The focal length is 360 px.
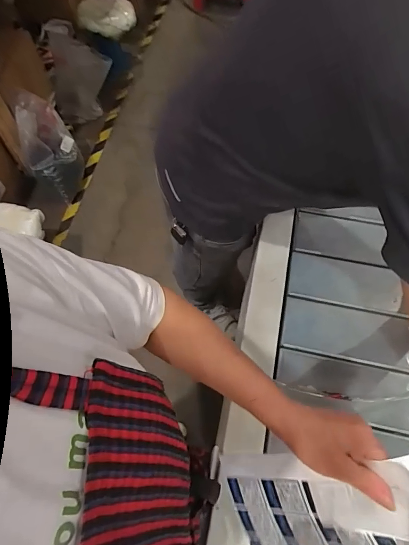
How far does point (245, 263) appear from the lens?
148.8 centimetres

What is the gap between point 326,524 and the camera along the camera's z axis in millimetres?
368

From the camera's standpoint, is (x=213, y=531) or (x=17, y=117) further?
(x=17, y=117)

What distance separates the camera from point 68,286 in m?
0.277

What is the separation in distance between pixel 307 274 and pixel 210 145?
0.346 meters

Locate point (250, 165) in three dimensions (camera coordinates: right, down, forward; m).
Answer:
(0.057, -0.132, 0.444)

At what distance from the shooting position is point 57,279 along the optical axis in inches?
10.65

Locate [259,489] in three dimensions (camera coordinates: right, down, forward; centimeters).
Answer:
(6.3, 25.1, 41.5)

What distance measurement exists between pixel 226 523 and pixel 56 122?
63.92 inches

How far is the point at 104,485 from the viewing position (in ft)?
0.729

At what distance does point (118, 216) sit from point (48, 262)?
1.905 m

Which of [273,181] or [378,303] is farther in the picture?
[378,303]

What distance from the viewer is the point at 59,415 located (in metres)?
0.216

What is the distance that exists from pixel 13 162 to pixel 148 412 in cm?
159.0

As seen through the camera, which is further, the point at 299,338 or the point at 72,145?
the point at 72,145

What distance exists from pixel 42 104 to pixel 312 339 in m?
1.503

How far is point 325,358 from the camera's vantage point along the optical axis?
63.0cm

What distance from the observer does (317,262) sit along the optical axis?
28.60 inches

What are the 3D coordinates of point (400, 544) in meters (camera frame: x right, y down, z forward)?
(0.182, 0.253, 0.334)

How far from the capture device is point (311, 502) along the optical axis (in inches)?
14.70

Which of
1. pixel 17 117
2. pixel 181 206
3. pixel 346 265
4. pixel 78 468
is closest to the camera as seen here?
pixel 78 468

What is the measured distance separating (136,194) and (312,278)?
1525 millimetres

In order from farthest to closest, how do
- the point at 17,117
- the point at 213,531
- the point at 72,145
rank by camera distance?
the point at 72,145 → the point at 17,117 → the point at 213,531
